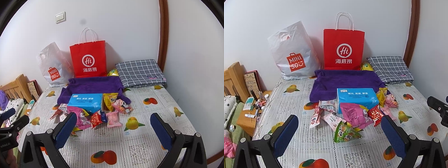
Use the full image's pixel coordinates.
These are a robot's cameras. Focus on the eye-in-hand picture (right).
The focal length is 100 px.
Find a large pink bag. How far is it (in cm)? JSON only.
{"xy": [353, 116], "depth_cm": 30.9}
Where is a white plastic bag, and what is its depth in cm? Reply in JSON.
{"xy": [293, 55], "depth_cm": 46.1}
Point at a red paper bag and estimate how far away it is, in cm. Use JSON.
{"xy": [344, 49], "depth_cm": 52.3}
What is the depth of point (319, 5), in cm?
43.7
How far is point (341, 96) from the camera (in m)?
0.363
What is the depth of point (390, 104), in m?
0.383
